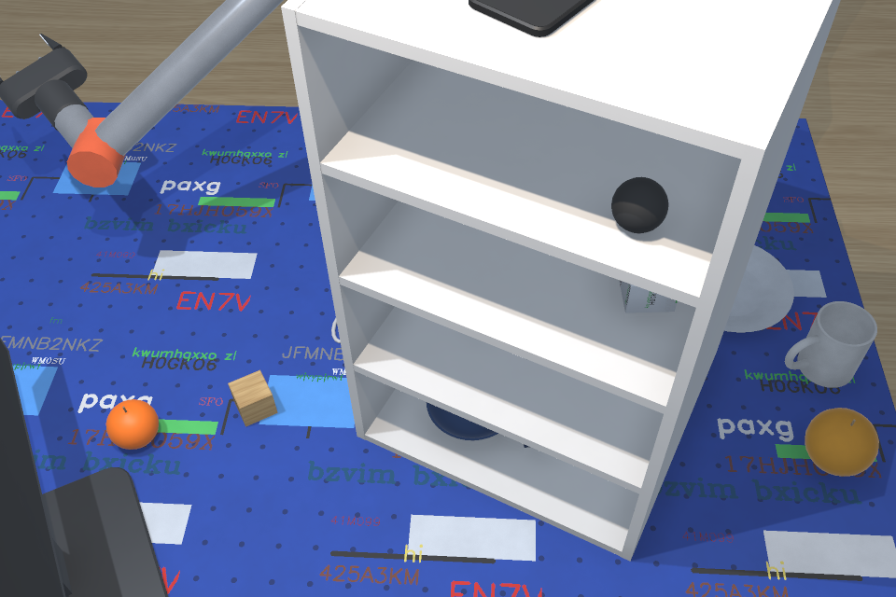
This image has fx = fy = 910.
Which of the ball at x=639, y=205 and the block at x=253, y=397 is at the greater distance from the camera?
The block
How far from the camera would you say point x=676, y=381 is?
~74.1 centimetres
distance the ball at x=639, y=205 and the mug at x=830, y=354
~54.9 centimetres
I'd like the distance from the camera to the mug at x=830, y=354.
~109.8 centimetres
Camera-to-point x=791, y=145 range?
~143.5 centimetres
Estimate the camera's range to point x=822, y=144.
~256.1 centimetres
